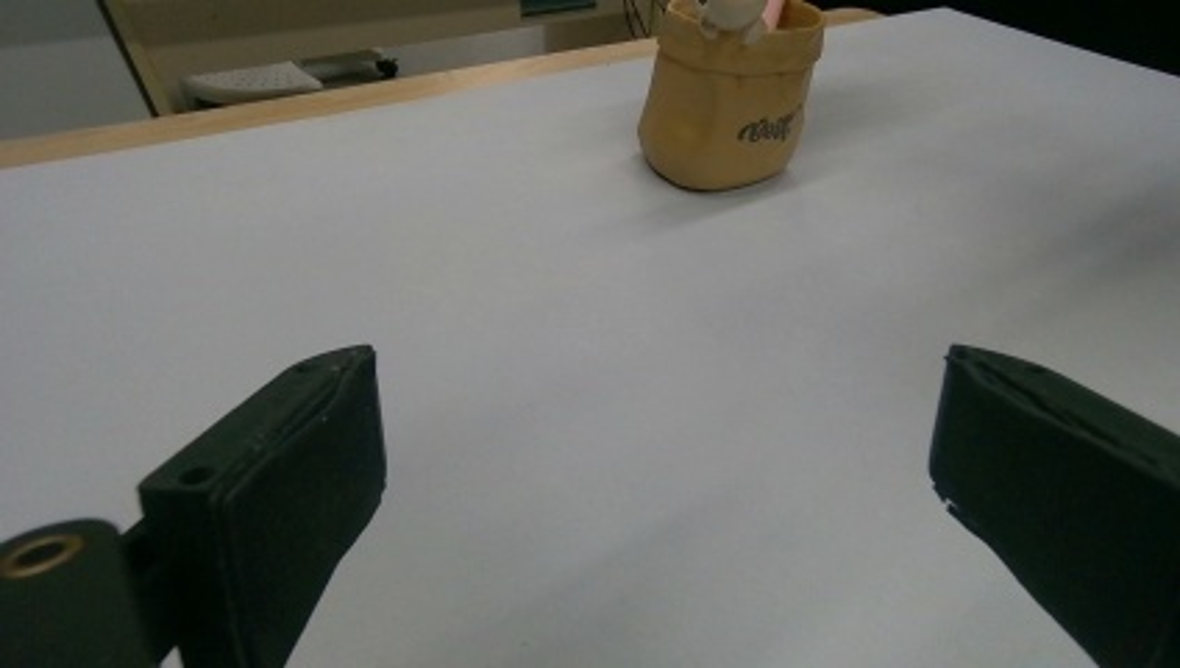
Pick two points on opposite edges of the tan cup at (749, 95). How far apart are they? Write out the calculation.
Actual size ≈ 7.7 cm
Endpoints: (653, 78), (806, 106)
Size in pixels = √((806 − 653)² + (106 − 78)²) = 156 px
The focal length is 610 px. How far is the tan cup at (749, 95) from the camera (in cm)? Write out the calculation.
Depth = focal length × actual size ÷ size in pixels = 610 × 7.7 ÷ 156 = 30.1 cm
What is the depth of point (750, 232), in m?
0.286
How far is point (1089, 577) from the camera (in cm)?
6.8
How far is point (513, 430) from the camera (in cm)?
19.5
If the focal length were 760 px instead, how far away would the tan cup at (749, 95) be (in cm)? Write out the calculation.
Depth = focal length × actual size ÷ size in pixels = 760 × 7.7 ÷ 156 = 37.5 cm
